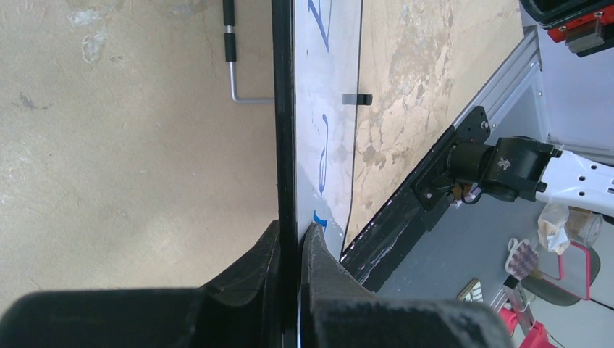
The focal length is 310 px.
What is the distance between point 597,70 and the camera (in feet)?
1.81

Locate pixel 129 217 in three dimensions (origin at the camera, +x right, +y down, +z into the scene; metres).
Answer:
(-0.173, 0.038, 0.293)

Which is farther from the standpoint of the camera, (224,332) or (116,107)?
(116,107)

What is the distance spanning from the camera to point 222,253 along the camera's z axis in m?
0.35

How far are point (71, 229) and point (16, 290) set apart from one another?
64 millimetres

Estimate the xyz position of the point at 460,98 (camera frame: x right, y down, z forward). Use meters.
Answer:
(0.247, -0.131, 0.516)

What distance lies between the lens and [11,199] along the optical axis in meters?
0.24

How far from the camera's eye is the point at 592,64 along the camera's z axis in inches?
21.66

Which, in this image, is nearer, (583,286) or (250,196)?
(250,196)

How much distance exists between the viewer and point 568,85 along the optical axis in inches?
23.68

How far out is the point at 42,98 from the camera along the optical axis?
238 millimetres

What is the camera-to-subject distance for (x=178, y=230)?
0.32m

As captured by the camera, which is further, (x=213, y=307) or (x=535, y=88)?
(x=535, y=88)

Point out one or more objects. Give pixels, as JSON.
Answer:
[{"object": "board", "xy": [326, 94]}]

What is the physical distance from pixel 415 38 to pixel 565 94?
0.42m

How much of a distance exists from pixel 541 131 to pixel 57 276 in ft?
2.86

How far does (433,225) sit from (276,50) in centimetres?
52.8

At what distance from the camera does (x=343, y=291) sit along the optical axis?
0.07 m
